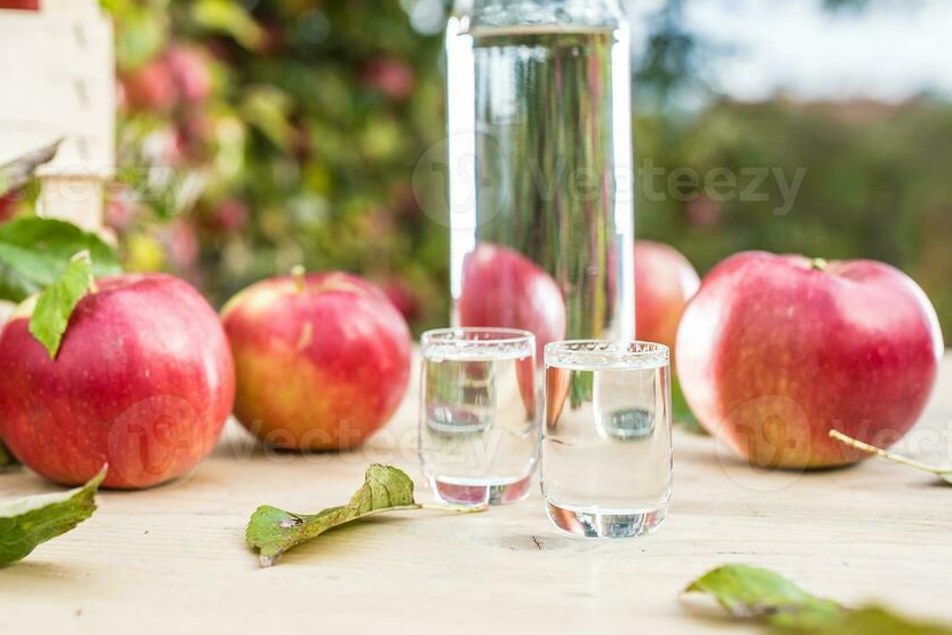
From the image, the width of the shot glass at (607, 437) is estimated at 0.04 meters.
Along its longest axis, the shot glass at (607, 437) measures 0.06 meters.
Between the clear glass bottle and the shot glass at (607, 437), the greater distance from the camera belongs to the clear glass bottle.
